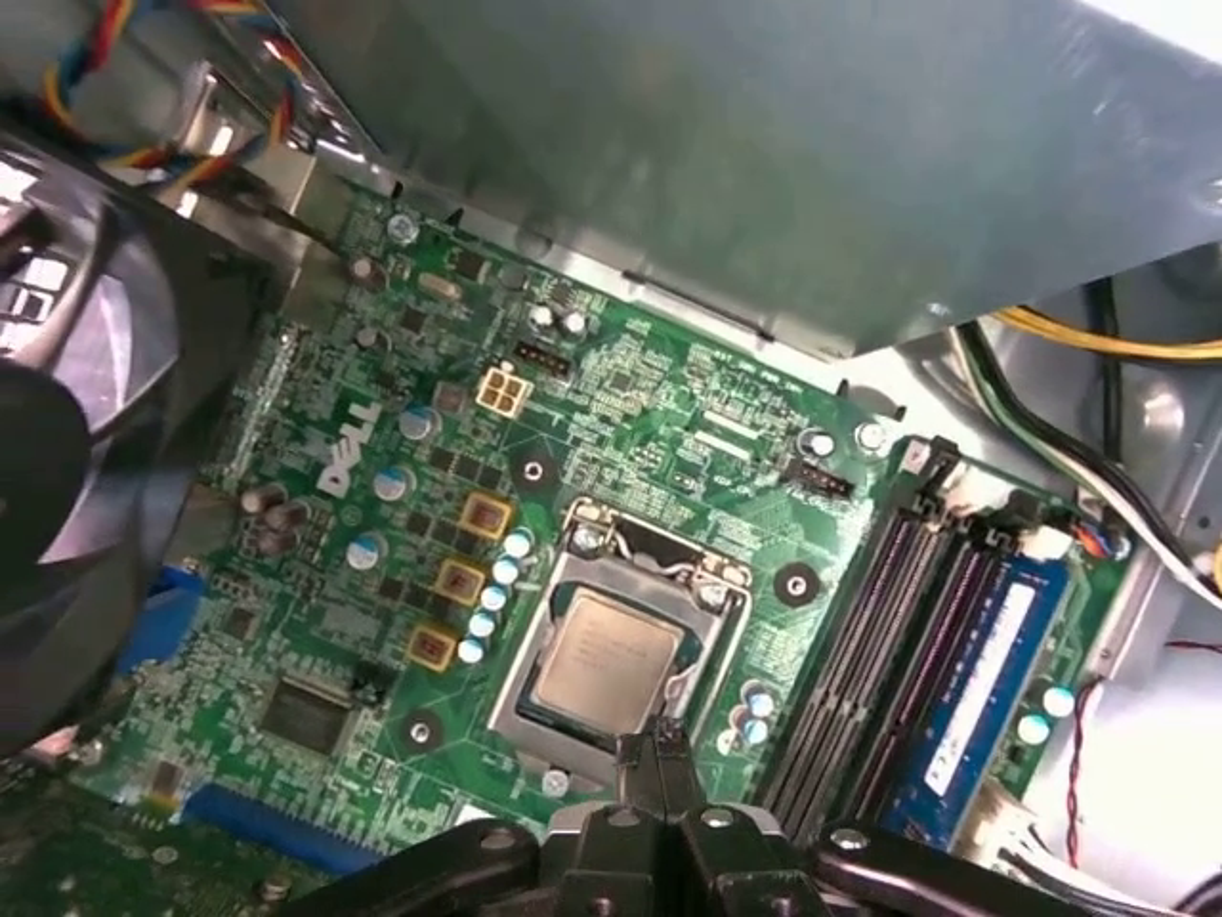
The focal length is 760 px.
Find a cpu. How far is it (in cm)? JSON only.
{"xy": [606, 661], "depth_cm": 19.4}
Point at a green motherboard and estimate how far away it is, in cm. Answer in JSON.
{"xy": [631, 411], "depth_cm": 19.9}
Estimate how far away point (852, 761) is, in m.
0.200
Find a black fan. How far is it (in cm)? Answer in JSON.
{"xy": [75, 440], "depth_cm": 10.9}
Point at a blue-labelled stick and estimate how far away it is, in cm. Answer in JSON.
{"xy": [982, 677], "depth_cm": 18.3}
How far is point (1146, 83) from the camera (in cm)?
6.1
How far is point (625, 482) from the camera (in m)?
0.199
